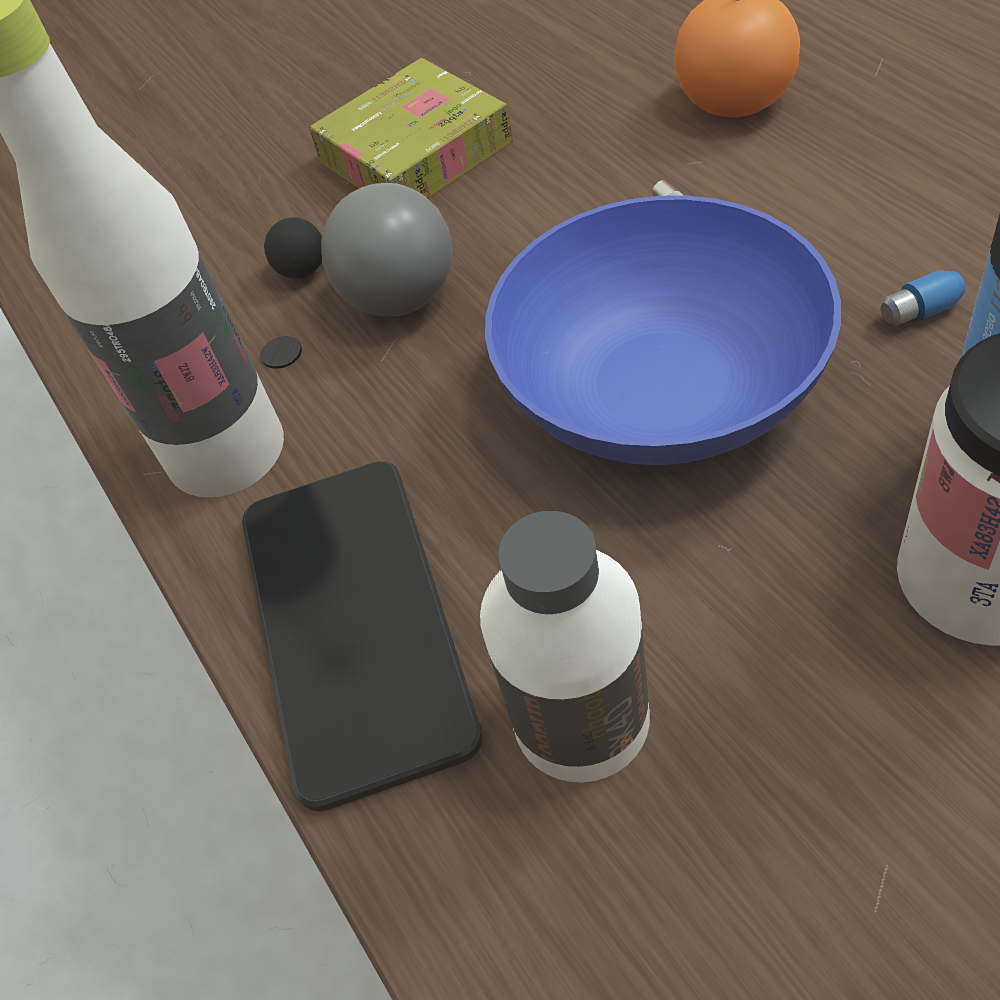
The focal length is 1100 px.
**Question:** Am I right that the ball seen at <386, 249> is wider than 140 mm?
**Answer:** No

**Question:** If you measured the plug with a tape, what would you get along its longest side in millimetres? Tell me briefly.
**Answer:** Estimated 40 mm.

**Question:** How wide do my fingers need to spread to hold the phone in millimetres? Tell me briefly.
**Answer:** Probably around 75 mm.

**Question:** Can you estimate how wide the plug actually is in millimetres? Tell me briefly.
**Answer:** It measures about 18 mm.

**Question:** If I drew a straight line from the plug seen at <923, 297> to the ball seen at <386, 249>, how long would it be in millimetres? Tell me briefly.
**Answer:** I'd say 254 mm.

